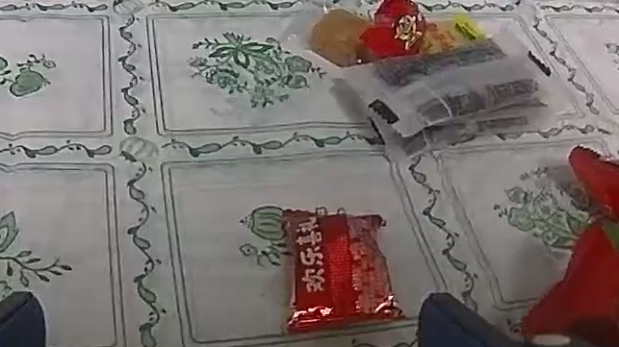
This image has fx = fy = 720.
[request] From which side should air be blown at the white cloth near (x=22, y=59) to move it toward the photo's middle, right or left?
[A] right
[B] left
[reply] B
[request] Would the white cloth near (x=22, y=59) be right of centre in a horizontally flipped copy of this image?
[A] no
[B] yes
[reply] B
